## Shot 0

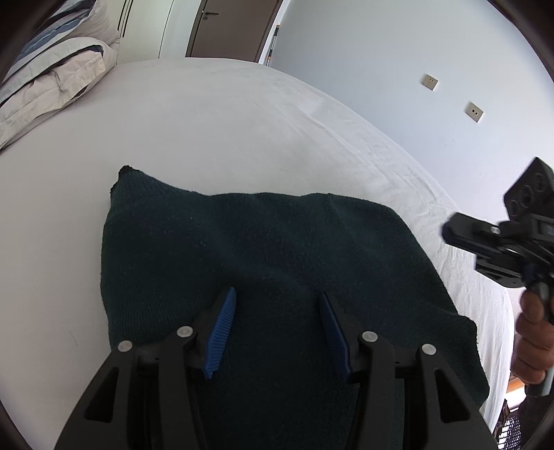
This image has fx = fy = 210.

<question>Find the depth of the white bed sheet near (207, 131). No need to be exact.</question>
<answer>The camera is 251 mm from the white bed sheet near (207, 131).</answer>
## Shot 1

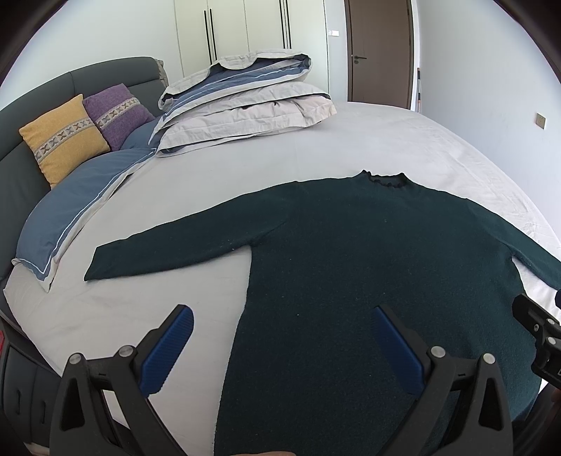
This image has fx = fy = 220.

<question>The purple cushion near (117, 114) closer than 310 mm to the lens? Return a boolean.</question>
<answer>False</answer>
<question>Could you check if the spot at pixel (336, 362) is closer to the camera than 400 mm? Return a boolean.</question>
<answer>True</answer>
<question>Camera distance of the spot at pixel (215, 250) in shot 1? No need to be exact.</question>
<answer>Roughly 310 mm from the viewpoint.</answer>
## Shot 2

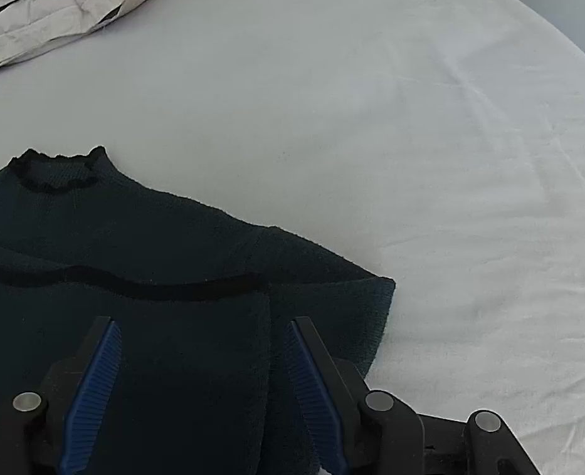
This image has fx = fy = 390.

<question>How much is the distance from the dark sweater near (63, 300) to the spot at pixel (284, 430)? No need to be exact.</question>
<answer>About 141 mm.</answer>
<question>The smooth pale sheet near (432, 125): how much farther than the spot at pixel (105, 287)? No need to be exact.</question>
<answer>Around 114 mm deeper.</answer>
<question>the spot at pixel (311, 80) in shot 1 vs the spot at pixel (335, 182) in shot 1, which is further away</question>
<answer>The spot at pixel (311, 80) in shot 1 lies farther out.</answer>
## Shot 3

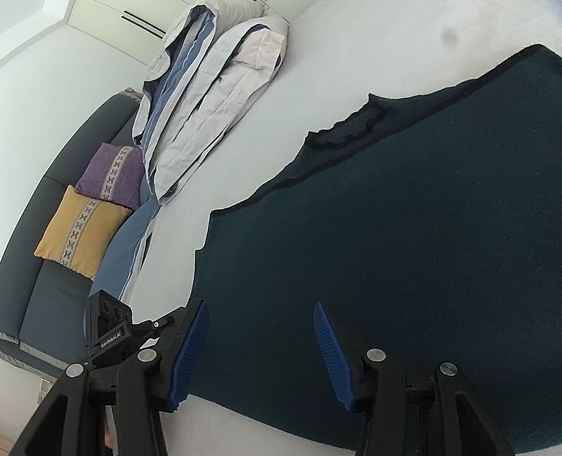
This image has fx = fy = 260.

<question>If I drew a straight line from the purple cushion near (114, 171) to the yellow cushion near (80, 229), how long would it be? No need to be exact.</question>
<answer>The distance is about 365 mm.</answer>
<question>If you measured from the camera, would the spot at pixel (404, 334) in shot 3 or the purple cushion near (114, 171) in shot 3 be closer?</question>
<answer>The spot at pixel (404, 334) in shot 3.</answer>
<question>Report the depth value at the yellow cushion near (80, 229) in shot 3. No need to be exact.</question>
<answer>Depth: 944 mm.</answer>
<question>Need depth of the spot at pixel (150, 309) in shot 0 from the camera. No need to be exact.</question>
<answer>About 95 mm.</answer>
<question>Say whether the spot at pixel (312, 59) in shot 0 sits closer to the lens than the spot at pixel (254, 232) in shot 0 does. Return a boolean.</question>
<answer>False</answer>
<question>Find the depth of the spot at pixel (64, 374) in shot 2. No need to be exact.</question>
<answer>Its depth is about 76 mm.</answer>
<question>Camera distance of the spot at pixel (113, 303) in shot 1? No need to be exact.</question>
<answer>253 mm from the camera.</answer>
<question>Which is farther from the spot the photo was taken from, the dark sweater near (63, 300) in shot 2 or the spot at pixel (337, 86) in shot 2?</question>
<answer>the spot at pixel (337, 86) in shot 2</answer>
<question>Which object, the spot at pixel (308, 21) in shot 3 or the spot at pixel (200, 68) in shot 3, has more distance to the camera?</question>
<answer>It would be the spot at pixel (308, 21) in shot 3.</answer>
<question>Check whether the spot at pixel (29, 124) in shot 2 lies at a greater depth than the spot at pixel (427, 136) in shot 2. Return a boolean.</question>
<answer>True</answer>
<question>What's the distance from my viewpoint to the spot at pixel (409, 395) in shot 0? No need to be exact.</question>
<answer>Approximately 54 mm.</answer>
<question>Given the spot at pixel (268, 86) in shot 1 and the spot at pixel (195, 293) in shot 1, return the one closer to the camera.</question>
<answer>Pretty sure it's the spot at pixel (195, 293) in shot 1.</answer>
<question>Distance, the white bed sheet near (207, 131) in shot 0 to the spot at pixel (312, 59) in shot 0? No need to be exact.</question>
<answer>Looks like 1930 mm.</answer>
